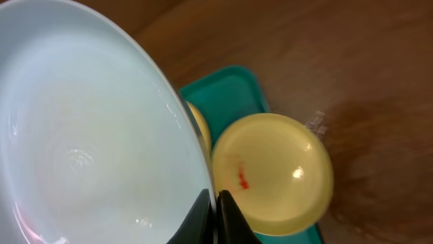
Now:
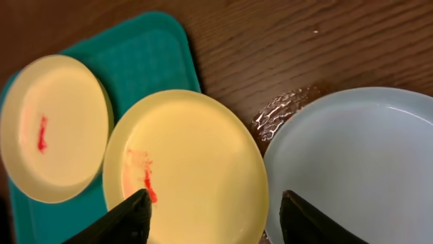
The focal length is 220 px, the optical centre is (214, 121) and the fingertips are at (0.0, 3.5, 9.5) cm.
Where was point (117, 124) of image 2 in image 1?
[219, 137]
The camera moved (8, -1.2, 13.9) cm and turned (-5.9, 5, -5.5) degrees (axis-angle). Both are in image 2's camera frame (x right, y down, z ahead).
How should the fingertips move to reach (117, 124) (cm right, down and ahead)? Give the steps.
Same point in image 1: (219, 137)
Lens distortion: small
Without the rotation = (219, 137) rotated by (5.9, -5, 5.5) degrees = (199, 114)
Parallax in x = 199 − 117 = 82 px
Pixels from centre = 199 − 214 = -15 px
Depth = (focal length × move right − pixels from centre × move ahead) ÷ parallax = (220 × 8 − (-15) × 13.9) ÷ 82 = (1760 − (-208.5)) ÷ 82 = 1968.5 ÷ 82 = 24.0 cm
Right of the camera = (x − centre x) × depth ÷ focal length = (117 − 214) × 24.0 ÷ 220 = -10.6 cm
Down from the camera = (y − centre y) × depth ÷ focal length = (124 − 121) × 24.0 ÷ 220 = 0.3 cm
From the fingertips = (right, down, depth) − fingertips = (-10.6, 0.3, 24.0) − (0.0, 3.5, 9.5) = (-10.6, -3.2, 14.5) cm
Would closing now pinch that exact spot? no
